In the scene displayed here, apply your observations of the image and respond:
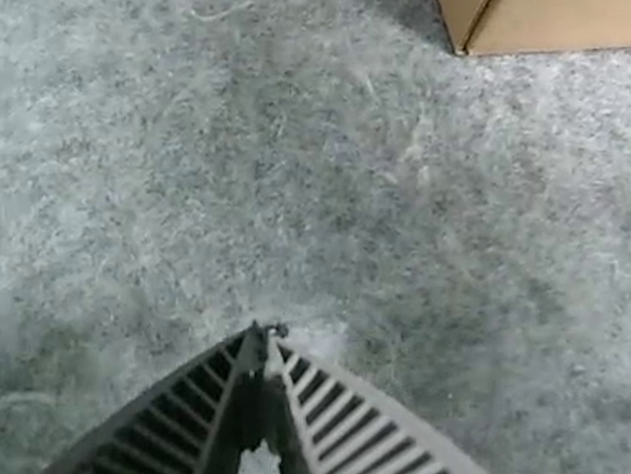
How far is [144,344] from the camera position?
0.174 metres

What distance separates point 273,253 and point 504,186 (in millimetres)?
69

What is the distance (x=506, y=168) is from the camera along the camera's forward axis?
21.2cm

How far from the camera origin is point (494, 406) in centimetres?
17.9

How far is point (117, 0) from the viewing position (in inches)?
8.47

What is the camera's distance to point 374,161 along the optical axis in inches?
8.13

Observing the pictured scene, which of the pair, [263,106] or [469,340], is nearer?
[469,340]

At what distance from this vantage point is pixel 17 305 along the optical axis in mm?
173

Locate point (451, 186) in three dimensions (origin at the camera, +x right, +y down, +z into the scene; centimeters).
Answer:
(3.7, -1.4, 20.7)

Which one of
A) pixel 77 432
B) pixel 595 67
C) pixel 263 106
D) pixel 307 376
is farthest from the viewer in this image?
pixel 595 67

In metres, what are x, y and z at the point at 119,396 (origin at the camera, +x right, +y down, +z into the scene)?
(-0.044, 0.035, 0.169)

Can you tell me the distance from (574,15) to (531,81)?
0.072ft

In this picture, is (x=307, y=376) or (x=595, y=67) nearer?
(x=307, y=376)

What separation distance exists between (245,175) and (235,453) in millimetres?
98

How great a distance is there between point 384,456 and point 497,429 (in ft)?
0.289

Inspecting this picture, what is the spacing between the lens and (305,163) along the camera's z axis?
0.203 m

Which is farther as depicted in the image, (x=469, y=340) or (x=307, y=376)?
(x=469, y=340)

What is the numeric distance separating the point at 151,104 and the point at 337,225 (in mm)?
60

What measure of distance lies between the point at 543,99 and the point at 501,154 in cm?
2.6

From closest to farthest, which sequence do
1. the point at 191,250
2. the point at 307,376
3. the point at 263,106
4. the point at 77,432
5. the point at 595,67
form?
the point at 307,376 → the point at 77,432 → the point at 191,250 → the point at 263,106 → the point at 595,67

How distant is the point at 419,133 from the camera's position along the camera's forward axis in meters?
0.213

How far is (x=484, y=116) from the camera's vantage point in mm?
219

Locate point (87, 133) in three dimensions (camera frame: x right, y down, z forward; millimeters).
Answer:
(-59, -27, 195)
